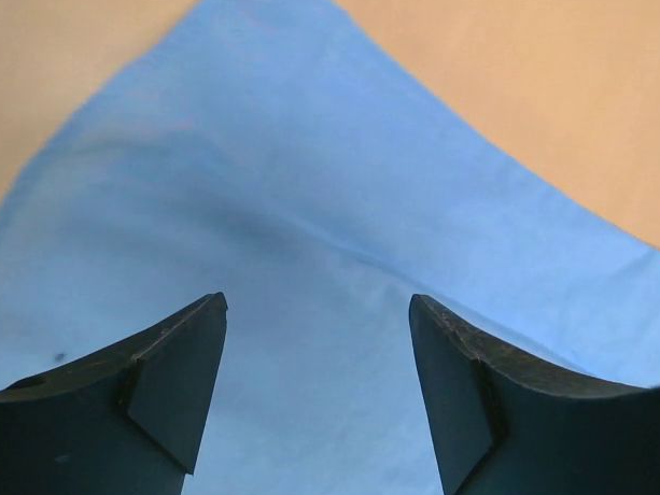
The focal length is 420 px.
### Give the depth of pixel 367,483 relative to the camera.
0.23 m

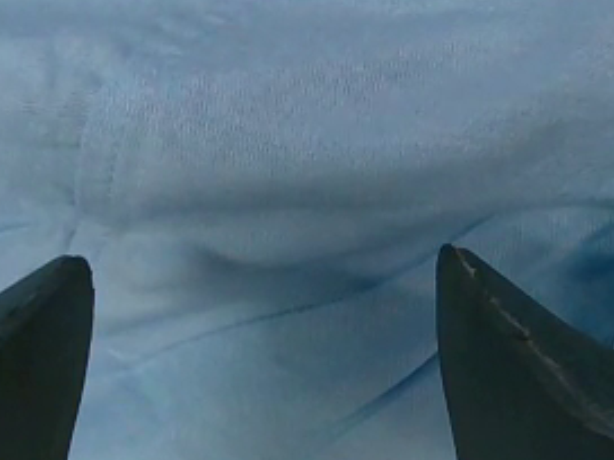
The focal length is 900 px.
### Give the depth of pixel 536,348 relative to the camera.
0.10 m

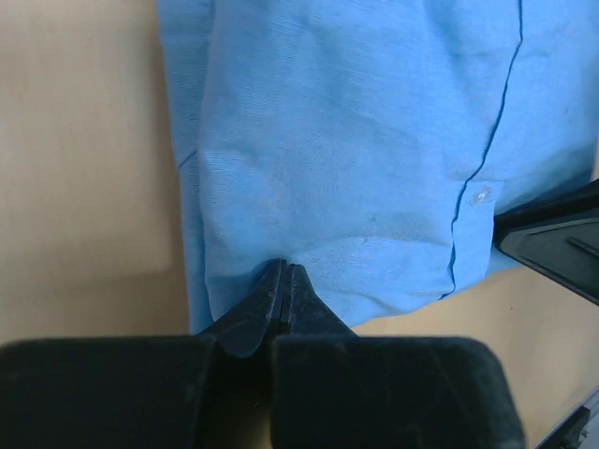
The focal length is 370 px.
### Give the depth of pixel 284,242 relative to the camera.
0.14 m

